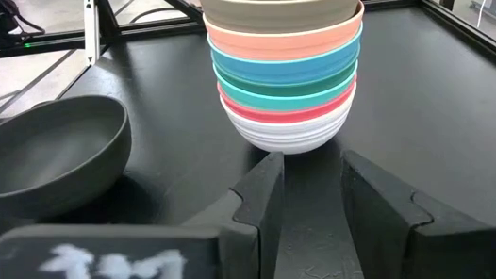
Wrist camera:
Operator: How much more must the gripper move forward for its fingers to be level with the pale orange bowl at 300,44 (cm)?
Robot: approx. 14.0 cm
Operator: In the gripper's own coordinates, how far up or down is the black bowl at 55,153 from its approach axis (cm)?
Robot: down by 11.7 cm
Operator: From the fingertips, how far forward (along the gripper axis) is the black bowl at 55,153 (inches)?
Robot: approx. 8.8 in
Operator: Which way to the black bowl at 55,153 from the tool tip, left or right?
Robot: left
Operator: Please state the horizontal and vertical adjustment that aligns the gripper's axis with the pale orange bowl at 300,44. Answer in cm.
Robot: right by 0.4 cm, up by 2.2 cm
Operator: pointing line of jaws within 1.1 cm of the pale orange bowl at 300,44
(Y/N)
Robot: N
